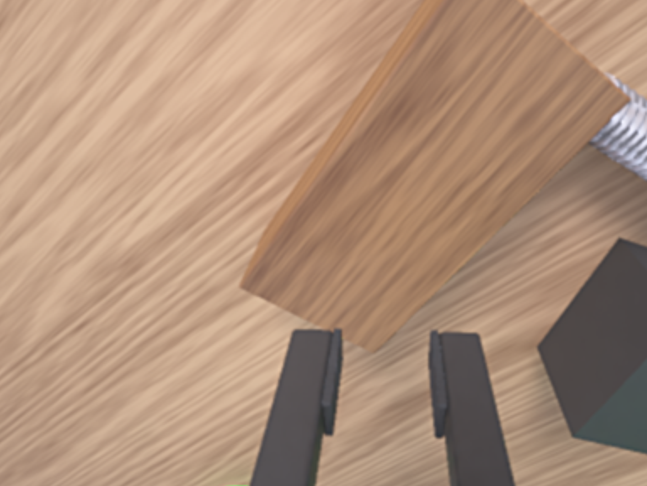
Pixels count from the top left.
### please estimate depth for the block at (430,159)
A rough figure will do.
~4 inches

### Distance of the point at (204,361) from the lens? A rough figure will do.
~9 inches

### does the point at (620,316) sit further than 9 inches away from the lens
no

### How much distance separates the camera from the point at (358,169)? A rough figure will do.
~4 inches

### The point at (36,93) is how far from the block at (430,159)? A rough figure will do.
~5 inches

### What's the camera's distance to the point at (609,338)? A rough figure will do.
~6 inches

